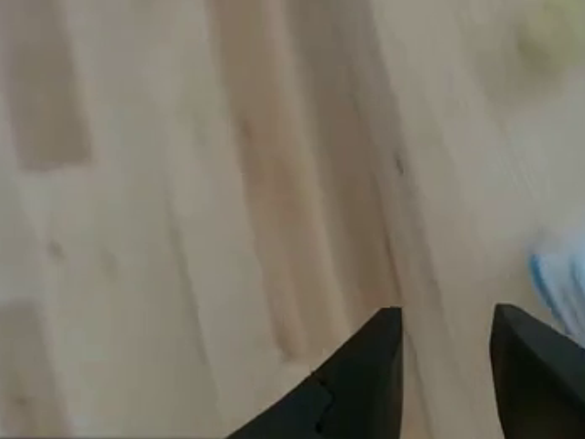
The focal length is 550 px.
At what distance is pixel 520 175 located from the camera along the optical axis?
15.9 cm

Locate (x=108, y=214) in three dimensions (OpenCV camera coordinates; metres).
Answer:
(-0.108, -0.003, 0.352)

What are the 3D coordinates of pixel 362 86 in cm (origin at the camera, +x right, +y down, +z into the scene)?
(4.2, -7.8, 32.1)

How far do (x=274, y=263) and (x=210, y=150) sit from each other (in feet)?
0.254

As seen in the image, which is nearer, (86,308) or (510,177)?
(510,177)

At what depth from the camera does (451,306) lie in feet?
0.532

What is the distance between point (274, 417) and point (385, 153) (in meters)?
0.266

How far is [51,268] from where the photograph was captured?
0.358 m

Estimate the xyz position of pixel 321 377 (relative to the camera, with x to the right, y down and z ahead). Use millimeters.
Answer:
(4, 21, 73)

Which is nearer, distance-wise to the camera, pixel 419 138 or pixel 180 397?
pixel 419 138

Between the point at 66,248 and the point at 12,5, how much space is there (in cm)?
15.2

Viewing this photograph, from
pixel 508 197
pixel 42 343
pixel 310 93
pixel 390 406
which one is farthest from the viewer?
pixel 42 343

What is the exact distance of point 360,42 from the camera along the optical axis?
0.323 metres

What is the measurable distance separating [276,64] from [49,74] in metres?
0.140

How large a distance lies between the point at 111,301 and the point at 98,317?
12 mm

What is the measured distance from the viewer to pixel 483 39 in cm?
16.4

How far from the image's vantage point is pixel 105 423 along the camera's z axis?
0.347 m

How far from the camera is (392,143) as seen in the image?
0.316 m

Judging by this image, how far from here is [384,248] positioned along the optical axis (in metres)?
0.314

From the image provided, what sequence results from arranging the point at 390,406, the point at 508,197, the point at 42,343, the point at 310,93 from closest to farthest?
the point at 390,406 → the point at 508,197 → the point at 310,93 → the point at 42,343

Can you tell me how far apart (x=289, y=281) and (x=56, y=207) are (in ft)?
0.491

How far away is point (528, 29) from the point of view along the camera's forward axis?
161 millimetres

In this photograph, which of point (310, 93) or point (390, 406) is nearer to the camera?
point (390, 406)
